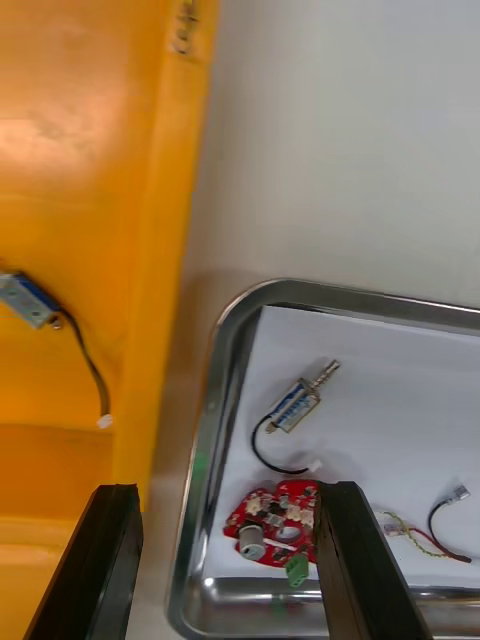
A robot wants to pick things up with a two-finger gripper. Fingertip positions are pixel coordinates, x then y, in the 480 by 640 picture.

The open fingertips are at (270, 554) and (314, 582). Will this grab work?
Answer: Yes

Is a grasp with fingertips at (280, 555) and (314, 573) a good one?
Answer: Yes

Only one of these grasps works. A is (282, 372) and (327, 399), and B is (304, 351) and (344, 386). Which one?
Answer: A

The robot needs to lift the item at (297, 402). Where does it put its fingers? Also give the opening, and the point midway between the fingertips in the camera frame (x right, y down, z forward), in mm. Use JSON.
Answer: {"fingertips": [[267, 387], [305, 422]], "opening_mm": 37, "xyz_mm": [36, 60, 248]}

